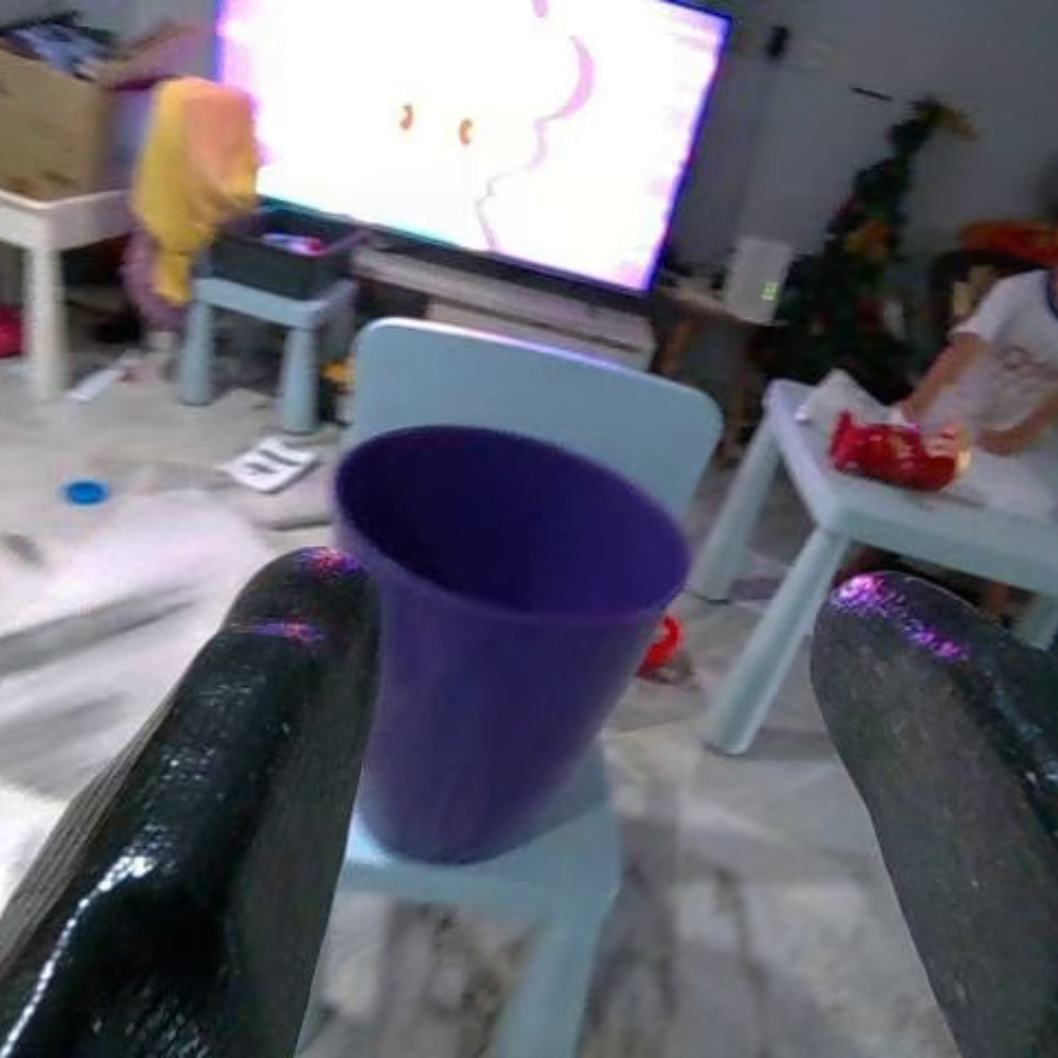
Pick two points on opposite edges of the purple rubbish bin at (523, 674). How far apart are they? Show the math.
Actual span ~ 33.2 cm
Opposite edges: (503, 432), (535, 818)
Span in pixels = sqrt((535 - 503)**2 + (818 - 432)**2) = 387 px
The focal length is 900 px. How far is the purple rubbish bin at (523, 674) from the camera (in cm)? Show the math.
Distance from the camera = focal length * actual span / span in pixels = 900 * 33.2 / 387 = 77.2 cm
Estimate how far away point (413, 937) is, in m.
0.984
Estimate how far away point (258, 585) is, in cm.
9.0
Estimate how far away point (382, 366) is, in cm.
86.5
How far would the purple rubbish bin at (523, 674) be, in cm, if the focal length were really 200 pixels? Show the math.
Distance from the camera = focal length * actual span / span in pixels = 200 * 33.2 / 387 = 17.2 cm
